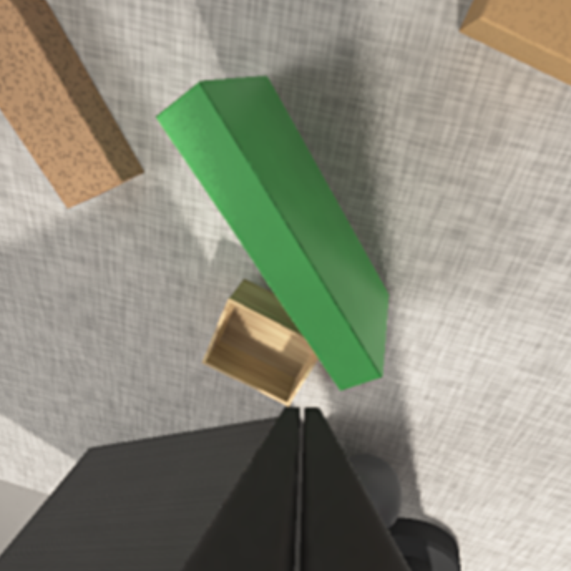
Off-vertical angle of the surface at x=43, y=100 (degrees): 90
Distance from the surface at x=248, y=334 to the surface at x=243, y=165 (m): 0.161
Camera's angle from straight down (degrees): 31
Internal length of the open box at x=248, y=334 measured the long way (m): 0.063
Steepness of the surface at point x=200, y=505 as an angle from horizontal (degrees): 90
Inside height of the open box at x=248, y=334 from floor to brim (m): 0.027
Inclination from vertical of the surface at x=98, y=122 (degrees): 0
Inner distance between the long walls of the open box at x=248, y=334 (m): 0.055
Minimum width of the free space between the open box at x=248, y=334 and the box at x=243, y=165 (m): 0.022
